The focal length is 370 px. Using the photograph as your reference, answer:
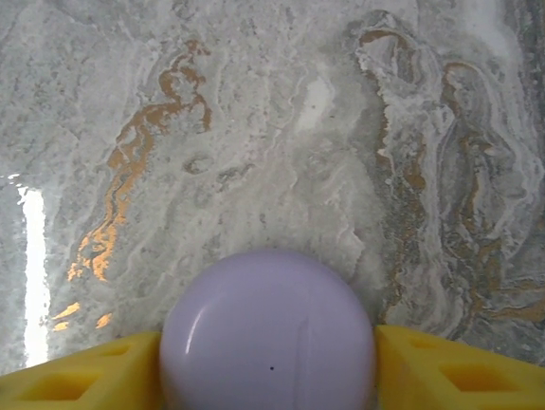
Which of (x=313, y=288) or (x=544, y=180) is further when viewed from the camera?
(x=544, y=180)

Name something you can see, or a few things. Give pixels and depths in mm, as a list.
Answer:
- lilac charging case (268, 343): 79 mm

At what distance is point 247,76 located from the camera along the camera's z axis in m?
0.11

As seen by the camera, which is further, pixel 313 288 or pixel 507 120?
pixel 507 120

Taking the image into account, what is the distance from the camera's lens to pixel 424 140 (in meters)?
0.11

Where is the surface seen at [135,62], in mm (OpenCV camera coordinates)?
(-39, -41, 105)

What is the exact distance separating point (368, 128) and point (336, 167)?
0.051 ft

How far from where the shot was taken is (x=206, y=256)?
0.325 feet

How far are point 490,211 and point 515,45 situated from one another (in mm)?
54

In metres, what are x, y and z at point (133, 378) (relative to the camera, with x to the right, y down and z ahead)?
(-0.028, 0.035, 0.074)

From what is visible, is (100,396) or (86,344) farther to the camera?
(86,344)

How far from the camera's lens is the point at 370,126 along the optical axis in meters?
0.11

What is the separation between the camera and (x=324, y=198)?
0.342 ft

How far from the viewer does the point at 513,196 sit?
4.32 inches

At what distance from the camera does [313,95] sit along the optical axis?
108mm

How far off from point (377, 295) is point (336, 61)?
6.9 cm

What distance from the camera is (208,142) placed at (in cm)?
10.3

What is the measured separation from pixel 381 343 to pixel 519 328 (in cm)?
4.7
